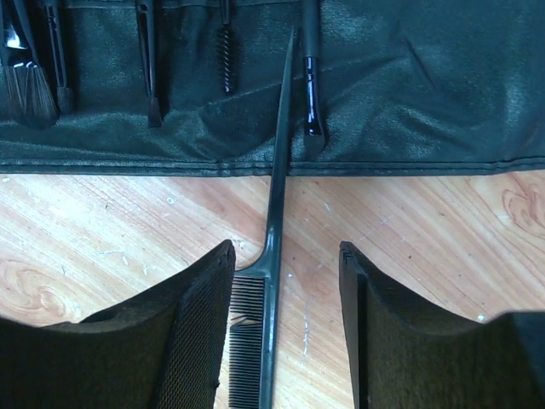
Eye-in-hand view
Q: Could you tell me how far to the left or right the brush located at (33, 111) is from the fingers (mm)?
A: left 105 mm
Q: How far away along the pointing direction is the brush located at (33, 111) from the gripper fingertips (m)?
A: 0.044 m
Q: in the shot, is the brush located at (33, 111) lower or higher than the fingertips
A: higher
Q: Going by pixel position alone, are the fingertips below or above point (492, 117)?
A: below
